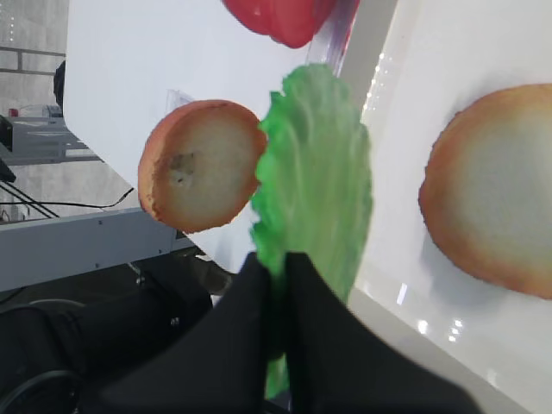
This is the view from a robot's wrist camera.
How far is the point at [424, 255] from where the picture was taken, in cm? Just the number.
24.3
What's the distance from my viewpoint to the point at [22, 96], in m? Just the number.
3.203
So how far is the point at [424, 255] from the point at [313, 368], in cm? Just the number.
19.6
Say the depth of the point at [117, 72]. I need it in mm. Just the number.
476
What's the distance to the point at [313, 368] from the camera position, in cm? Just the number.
6.4
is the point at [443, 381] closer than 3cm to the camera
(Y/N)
N
